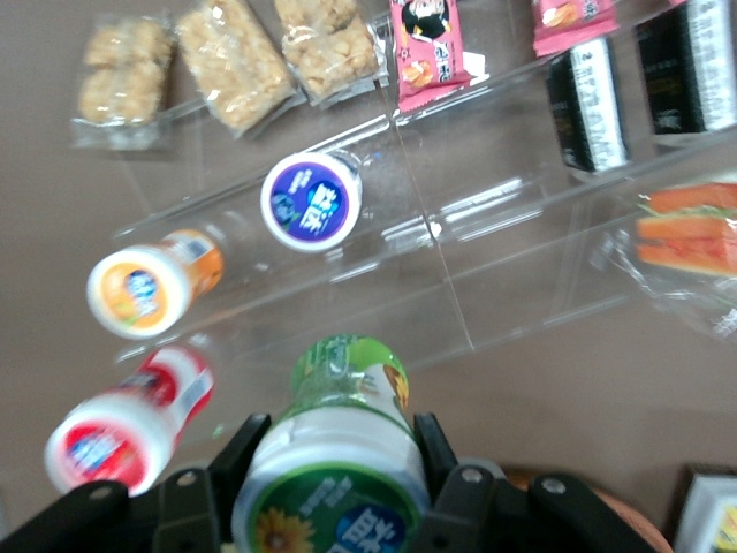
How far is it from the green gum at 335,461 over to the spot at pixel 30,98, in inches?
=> The green gum at 335,461 and the spot at pixel 30,98 sit about 18.6in from each other.
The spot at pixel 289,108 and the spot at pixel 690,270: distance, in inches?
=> Measured in 3D, the distance from the spot at pixel 289,108 to the spot at pixel 690,270 is 12.9in.
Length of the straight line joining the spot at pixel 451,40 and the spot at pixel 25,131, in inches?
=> The spot at pixel 25,131 lies at a distance from the spot at pixel 451,40 of about 15.5in.
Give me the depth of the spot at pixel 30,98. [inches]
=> In this image, the depth of the spot at pixel 30,98 is roughly 15.9in.
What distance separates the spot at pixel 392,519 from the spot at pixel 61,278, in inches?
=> The 3D distance between the spot at pixel 392,519 and the spot at pixel 61,278 comes to 18.4in.
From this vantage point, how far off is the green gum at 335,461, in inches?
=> Relative to the camera, the green gum at 335,461 sits at a depth of 4.3in.
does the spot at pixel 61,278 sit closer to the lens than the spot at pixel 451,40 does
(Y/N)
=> N.
